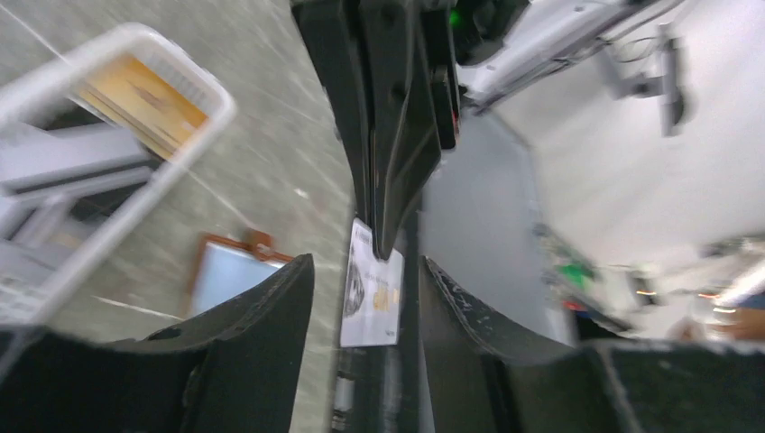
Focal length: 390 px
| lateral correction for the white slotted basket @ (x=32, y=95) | Left. |
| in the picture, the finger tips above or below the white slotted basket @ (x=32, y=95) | Below. |
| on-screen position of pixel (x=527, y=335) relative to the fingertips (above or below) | Below. |
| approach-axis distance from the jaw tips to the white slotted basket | 0.169 metres. |
